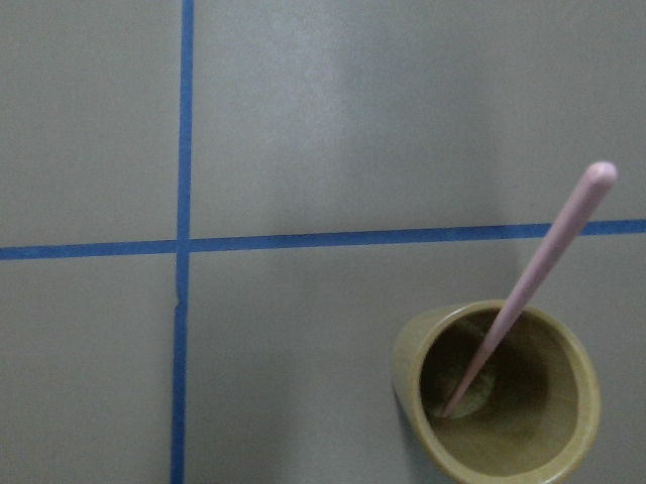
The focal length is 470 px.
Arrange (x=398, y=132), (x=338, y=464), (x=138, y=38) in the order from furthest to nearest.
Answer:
(x=138, y=38), (x=398, y=132), (x=338, y=464)

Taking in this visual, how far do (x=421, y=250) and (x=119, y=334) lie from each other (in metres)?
0.233

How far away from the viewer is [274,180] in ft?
1.171

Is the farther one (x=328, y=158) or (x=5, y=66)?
(x=5, y=66)

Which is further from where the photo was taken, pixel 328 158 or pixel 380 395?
pixel 328 158

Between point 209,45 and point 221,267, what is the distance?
0.180 metres

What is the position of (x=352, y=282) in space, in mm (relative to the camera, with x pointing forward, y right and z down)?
(343, 21, 31)

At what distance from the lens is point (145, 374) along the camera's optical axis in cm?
34.4

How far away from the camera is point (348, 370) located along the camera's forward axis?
1.099 feet

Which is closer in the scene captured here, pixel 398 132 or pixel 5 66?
pixel 398 132

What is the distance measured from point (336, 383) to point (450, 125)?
0.689 ft

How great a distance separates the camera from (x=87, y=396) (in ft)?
1.131

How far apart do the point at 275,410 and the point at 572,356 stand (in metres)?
0.205

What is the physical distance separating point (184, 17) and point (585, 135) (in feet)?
1.074

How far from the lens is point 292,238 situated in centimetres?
35.0

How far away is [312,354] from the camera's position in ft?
1.110

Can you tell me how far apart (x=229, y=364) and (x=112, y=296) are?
104 mm

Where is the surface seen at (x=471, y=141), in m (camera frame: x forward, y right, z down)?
(0.351, 0.111, -0.074)

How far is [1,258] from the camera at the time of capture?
14.29 inches

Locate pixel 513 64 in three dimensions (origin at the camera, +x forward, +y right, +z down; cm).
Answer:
(35.7, 14.5, -13.5)

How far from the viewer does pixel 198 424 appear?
33.7 cm

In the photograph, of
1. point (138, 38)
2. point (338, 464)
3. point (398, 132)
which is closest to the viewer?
point (338, 464)

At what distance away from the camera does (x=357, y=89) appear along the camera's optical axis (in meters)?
0.362
